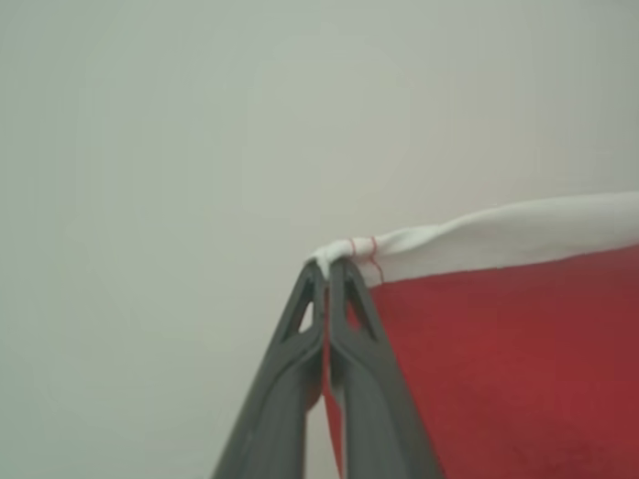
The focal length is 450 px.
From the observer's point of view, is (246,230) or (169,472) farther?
(246,230)

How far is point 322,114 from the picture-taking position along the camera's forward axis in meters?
0.379

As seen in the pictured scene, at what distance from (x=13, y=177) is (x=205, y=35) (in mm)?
165

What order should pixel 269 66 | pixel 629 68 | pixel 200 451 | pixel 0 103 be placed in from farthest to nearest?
pixel 629 68 > pixel 269 66 > pixel 200 451 > pixel 0 103

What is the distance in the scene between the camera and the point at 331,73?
375mm

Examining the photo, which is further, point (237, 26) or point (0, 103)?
point (237, 26)

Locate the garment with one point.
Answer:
[615, 398]

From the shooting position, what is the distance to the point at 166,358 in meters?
0.309

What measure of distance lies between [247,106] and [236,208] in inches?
3.21

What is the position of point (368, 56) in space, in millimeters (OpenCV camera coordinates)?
(41, -154, 380)

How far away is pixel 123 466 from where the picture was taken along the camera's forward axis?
11.71 inches

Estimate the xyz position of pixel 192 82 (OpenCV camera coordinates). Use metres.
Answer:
(-0.095, -0.117, 0.336)

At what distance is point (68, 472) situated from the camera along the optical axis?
286 mm

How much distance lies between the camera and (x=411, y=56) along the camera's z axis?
0.387m

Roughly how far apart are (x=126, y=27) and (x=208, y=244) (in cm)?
16.2

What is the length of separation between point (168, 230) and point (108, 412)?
0.133 metres

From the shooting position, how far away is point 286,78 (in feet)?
1.202

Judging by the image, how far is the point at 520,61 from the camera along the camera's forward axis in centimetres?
41.0
